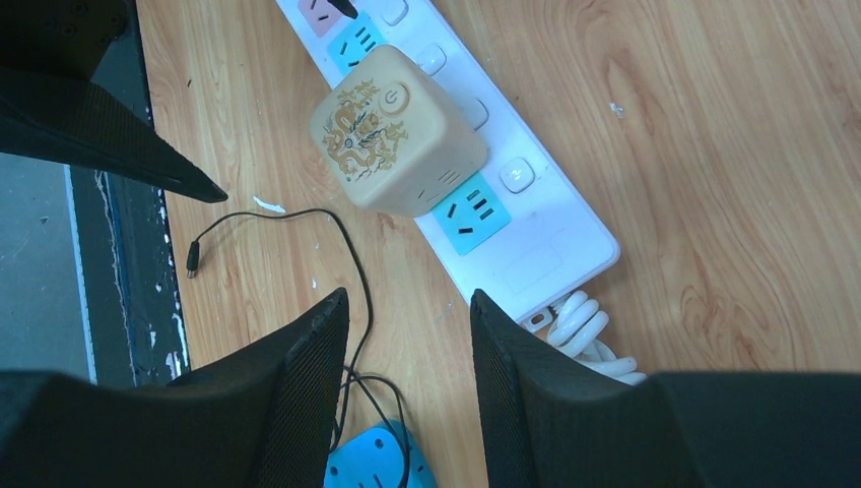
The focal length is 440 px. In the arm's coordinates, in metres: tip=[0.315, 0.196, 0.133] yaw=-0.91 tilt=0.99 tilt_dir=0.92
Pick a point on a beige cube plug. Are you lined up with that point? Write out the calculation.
Beige cube plug: pixel (396, 137)
Where the gripper would land if lowered vertically: (488, 289)
Offset right in the picture ≈ -0.017 m
Offset up in the picture ≈ 0.065 m
Picture right, in the arm's axes = (cos(yaw), sin(yaw)) = (cos(-0.91), sin(-0.91)) = (0.614, -0.790)
Picture up, in the arm's axes = (-sin(yaw), cos(yaw)) = (0.790, 0.614)
Move = offset right × picture right + offset up × picture up = -0.017 × (0.614, -0.790) + 0.065 × (0.790, 0.614) = (0.041, 0.053) m
Target = tip + move = (0.315, 0.196) + (0.041, 0.053) = (0.356, 0.249) m
Distance to move = √(0.041² + 0.053²) = 0.067 m
Lined up (within 0.02 m)? 0.067 ≥ 0.02, so no
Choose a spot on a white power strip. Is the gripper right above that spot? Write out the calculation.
White power strip: pixel (554, 246)
Where the gripper would land if lowered vertically: (488, 289)
Offset right in the picture ≈ 0.040 m
Offset up in the picture ≈ 0.022 m
Picture right, in the arm's axes = (cos(yaw), sin(yaw)) = (cos(-0.91), sin(-0.91)) = (0.614, -0.790)
Picture up, in the arm's axes = (-sin(yaw), cos(yaw)) = (0.790, 0.614)
Move = offset right × picture right + offset up × picture up = 0.040 × (0.614, -0.790) + 0.022 × (0.790, 0.614) = (0.042, -0.018) m
Target = tip + move = (0.315, 0.196) + (0.042, -0.018) = (0.357, 0.178) m
Distance to move = √(0.042² + (-0.018)²) = 0.046 m
Lined up (within 0.02 m)? 0.046 ≥ 0.02, so no
